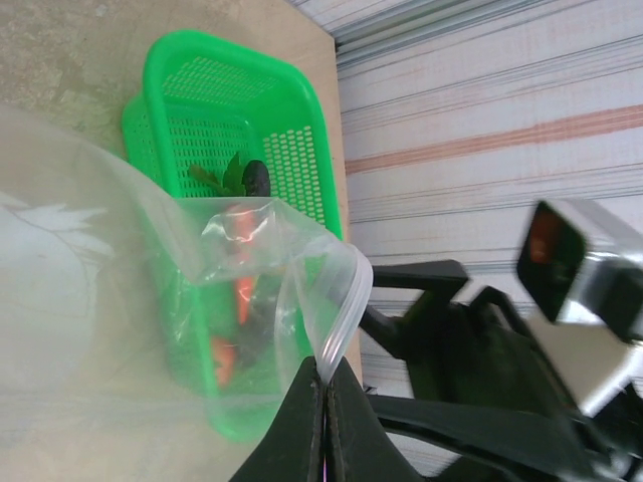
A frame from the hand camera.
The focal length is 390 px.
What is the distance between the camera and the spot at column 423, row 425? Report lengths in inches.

5.0 inches

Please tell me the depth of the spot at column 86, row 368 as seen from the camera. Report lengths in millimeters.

324 millimeters

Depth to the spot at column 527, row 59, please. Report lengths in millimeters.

661 millimeters

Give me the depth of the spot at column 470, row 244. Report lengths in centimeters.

72.4 centimeters

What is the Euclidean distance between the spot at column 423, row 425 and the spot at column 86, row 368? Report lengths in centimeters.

30.4 centimeters

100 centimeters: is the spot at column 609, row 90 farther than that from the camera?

nope

